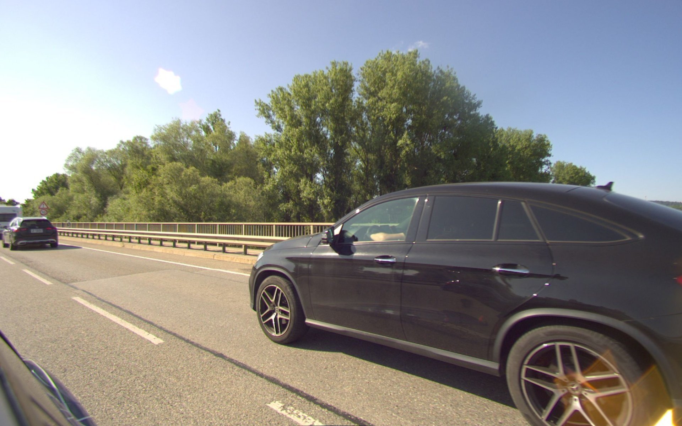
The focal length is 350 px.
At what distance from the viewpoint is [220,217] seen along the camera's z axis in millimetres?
25477

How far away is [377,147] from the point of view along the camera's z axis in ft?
176

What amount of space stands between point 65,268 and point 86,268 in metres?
0.95

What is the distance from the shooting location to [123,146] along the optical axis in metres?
54.5

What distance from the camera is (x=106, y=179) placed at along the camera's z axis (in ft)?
181

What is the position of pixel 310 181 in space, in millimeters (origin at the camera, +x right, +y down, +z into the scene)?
(-4830, -5760, 69077)

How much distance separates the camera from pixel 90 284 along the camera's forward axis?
856 cm

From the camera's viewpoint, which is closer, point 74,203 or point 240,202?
point 240,202

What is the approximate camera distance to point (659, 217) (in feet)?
6.57

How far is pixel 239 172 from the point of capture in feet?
151

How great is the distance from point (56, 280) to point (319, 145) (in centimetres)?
5112

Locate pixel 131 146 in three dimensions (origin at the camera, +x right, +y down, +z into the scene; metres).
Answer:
(-31.52, -9.79, 54.80)

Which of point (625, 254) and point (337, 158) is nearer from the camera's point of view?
point (625, 254)

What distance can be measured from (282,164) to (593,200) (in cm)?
6566

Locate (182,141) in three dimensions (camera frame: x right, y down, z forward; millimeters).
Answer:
(-18429, -8183, 42582)

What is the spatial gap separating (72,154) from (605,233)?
234 ft

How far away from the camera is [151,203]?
82.4ft

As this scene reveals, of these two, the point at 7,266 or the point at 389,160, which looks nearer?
the point at 7,266

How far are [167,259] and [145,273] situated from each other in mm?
3542

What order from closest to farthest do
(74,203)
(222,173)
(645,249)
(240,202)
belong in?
1. (645,249)
2. (240,202)
3. (222,173)
4. (74,203)

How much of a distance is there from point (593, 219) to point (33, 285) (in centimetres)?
1089

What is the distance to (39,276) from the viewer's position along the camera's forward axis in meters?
9.82

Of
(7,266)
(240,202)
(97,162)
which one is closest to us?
(7,266)
